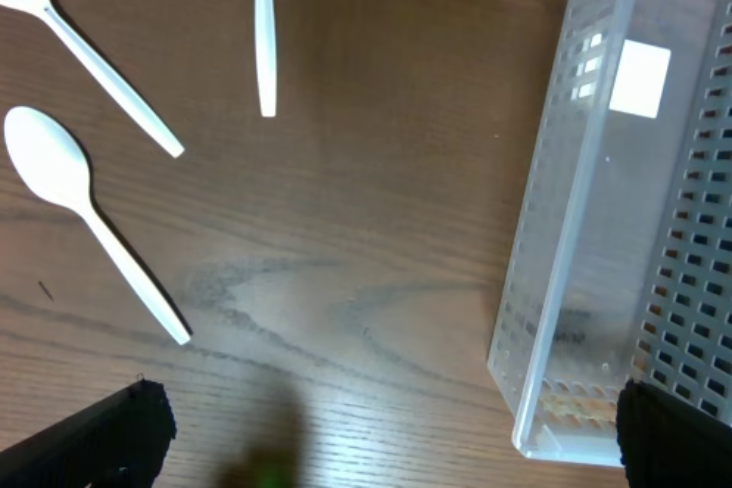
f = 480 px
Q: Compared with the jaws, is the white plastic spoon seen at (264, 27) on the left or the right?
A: left
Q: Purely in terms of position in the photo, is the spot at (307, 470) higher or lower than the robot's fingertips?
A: lower
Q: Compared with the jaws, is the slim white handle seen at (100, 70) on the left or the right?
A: left
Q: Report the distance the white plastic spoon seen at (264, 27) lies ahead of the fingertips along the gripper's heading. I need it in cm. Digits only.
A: 23.9
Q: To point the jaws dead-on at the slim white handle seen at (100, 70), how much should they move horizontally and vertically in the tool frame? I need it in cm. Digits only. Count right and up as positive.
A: (-16.6, 3.9)
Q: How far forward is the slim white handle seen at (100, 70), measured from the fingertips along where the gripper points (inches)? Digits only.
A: 8.6
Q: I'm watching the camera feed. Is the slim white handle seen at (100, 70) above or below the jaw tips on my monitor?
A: above
